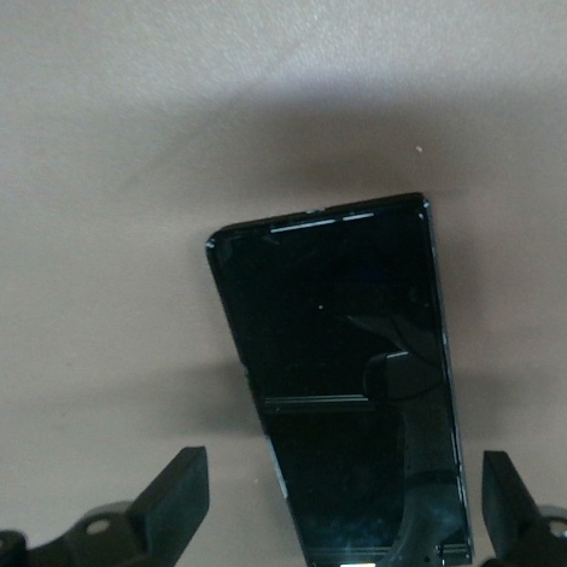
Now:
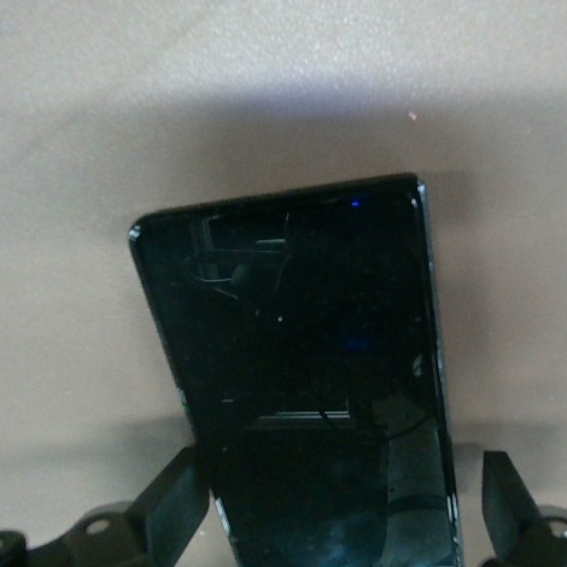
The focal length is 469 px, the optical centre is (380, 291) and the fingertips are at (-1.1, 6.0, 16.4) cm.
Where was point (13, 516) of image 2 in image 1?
[79, 454]
